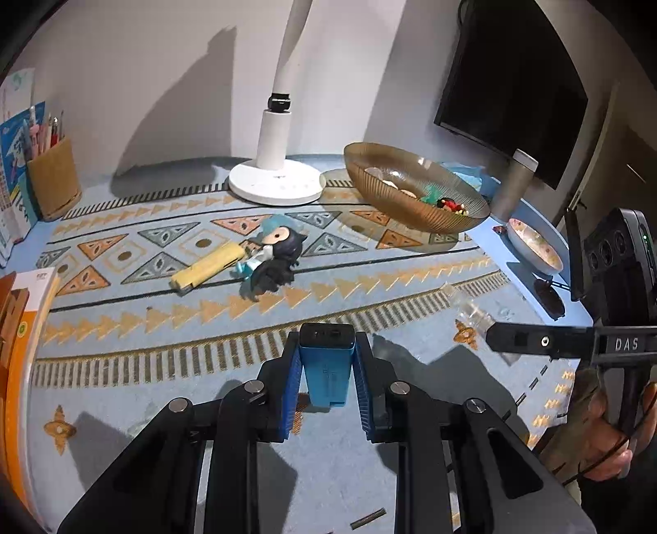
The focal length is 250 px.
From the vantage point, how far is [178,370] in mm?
158

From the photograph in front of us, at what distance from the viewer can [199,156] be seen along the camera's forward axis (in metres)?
0.39

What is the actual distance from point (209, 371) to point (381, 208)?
0.971ft

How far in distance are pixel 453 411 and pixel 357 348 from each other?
5.0cm

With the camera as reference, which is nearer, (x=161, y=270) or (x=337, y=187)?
(x=161, y=270)

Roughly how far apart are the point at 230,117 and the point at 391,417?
47.6 centimetres

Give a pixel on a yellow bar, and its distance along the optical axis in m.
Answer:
(207, 267), 0.223 m

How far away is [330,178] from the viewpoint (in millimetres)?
450

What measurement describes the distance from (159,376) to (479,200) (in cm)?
52.0

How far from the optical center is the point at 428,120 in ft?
1.62

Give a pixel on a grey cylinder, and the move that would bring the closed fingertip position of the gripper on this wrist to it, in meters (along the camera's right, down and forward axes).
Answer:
(513, 185), offset (0.469, -0.255, 0.340)

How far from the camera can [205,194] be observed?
13.15 inches

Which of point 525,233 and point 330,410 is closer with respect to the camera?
point 330,410

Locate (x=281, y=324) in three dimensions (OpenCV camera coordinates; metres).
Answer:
(-0.038, 0.043, 0.210)

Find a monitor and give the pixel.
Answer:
[513,82]

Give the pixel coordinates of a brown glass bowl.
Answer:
(415, 187)

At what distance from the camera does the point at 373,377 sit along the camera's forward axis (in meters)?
0.09

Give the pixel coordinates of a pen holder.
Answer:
(53, 177)

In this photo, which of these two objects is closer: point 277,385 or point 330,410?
point 277,385

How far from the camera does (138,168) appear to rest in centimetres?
34.3

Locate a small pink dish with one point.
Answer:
[534, 247]

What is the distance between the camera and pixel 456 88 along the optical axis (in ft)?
1.13

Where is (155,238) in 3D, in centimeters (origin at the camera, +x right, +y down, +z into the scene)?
(-20.2, -4.2, 25.0)
